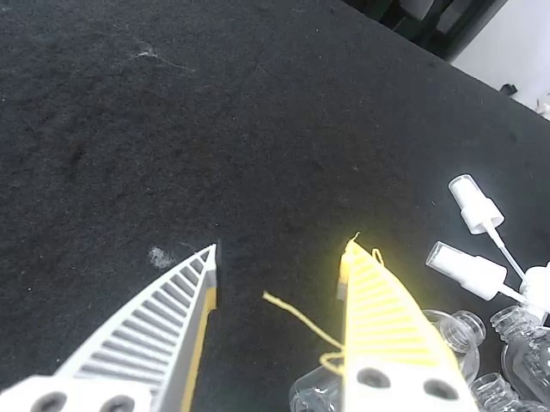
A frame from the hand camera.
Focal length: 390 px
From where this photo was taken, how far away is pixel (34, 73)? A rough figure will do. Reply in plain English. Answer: Roughly 24 cm from the viewpoint.
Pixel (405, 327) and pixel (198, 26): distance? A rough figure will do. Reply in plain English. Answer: Roughly 29 cm.
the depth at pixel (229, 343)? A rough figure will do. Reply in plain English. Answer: About 19 cm.
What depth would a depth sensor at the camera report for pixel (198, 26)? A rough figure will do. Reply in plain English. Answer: Roughly 31 cm.
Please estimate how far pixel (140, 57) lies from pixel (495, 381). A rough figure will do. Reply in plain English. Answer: 29 cm
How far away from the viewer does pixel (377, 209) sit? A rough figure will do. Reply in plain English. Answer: Pixel (377, 209) sits about 27 cm away.
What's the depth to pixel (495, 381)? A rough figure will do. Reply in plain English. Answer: Roughly 21 cm from the viewpoint.
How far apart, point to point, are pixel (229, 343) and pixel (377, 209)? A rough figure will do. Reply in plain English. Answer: Best guess: 14 cm.
